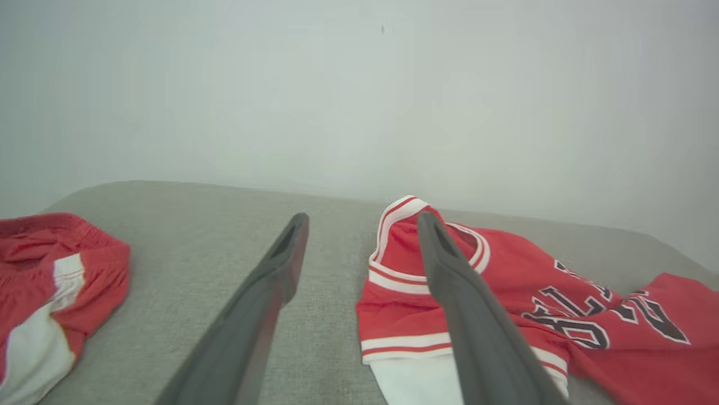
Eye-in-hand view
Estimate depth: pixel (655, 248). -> 18.7 inches
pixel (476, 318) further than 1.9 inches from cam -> Yes
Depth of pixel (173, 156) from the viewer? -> 20.4 inches
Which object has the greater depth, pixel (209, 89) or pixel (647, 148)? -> Pixel (647, 148)
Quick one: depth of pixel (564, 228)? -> 19.0 inches
